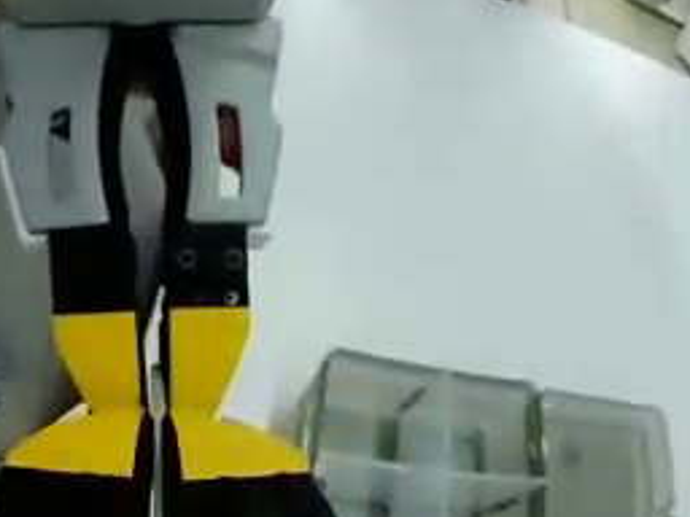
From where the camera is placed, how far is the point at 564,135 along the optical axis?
1.769 ft

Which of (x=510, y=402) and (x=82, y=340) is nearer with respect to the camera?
(x=82, y=340)

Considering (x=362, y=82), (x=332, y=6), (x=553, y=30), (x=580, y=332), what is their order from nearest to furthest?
1. (x=580, y=332)
2. (x=362, y=82)
3. (x=332, y=6)
4. (x=553, y=30)

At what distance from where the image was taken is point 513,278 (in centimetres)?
38.8

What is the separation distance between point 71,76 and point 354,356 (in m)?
0.17

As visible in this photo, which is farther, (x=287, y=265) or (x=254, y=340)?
(x=287, y=265)

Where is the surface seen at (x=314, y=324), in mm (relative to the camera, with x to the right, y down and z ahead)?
(-16, 36, 314)

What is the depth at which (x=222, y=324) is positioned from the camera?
0.14 meters

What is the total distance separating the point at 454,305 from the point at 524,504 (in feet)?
0.46

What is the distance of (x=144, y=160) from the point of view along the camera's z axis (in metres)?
0.15

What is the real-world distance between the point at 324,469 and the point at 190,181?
0.13 meters

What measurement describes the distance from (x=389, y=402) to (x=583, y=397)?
112mm

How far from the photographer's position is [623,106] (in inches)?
25.49

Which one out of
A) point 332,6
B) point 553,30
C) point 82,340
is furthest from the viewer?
point 553,30

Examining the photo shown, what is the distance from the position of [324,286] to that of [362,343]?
1.62 inches

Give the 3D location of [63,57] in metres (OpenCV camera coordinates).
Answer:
(-0.074, -0.053, 0.131)

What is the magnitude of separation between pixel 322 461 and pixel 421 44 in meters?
0.47

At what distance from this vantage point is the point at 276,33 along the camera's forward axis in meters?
0.15

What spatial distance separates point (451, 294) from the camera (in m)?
0.36

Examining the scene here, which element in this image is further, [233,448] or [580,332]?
[580,332]

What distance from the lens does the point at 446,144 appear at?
464mm

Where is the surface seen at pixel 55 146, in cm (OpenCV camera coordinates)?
(-7.3, -2.8, 12.9)

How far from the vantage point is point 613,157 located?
0.55 metres
